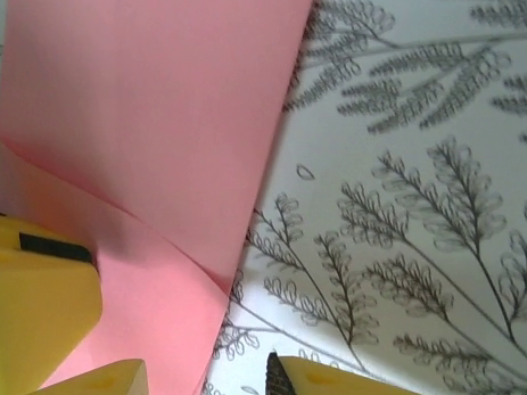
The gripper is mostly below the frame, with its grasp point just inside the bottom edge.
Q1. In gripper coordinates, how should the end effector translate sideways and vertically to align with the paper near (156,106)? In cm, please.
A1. 1.3 cm to the left / 4.7 cm up.

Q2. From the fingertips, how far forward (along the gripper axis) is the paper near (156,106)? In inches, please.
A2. ~1.8 in.

